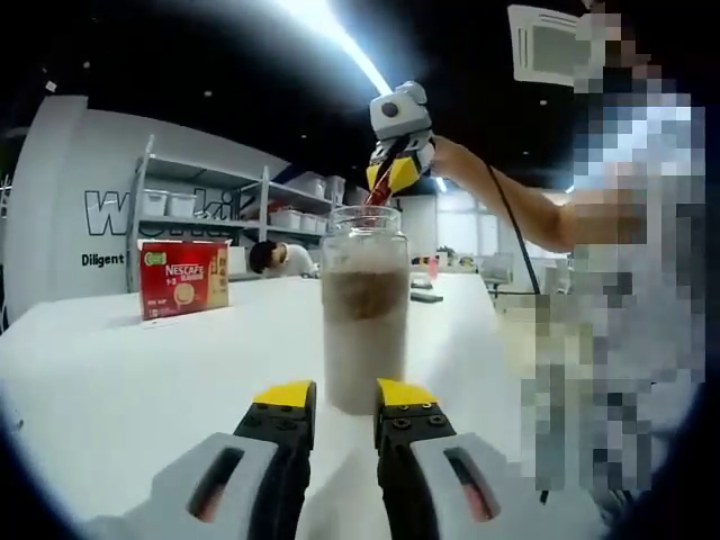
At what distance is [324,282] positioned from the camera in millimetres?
175

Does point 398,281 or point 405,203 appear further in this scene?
point 405,203

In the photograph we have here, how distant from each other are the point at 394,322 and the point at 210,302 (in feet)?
1.682

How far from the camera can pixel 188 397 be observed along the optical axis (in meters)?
0.158

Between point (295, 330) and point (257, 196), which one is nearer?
point (295, 330)

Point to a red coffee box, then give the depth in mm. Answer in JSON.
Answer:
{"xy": [183, 278], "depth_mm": 444}

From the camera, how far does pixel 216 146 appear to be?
2431mm

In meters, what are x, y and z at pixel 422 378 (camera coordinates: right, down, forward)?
(0.074, 0.113, 0.225)

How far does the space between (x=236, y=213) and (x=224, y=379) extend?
3.035 metres

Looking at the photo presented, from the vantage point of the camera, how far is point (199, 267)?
48.0 cm

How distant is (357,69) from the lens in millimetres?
1649

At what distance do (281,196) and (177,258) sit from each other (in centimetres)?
293.1

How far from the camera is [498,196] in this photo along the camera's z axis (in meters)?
0.316

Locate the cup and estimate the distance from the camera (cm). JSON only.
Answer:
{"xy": [366, 309], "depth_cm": 16.1}

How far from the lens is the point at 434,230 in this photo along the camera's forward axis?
4983mm

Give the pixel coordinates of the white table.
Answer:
(111, 371)

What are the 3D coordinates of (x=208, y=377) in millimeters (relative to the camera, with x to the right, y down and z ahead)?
(-155, 115, 204)

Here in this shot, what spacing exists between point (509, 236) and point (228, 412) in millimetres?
5294

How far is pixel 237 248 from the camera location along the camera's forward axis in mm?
2372

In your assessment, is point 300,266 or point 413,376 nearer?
point 413,376
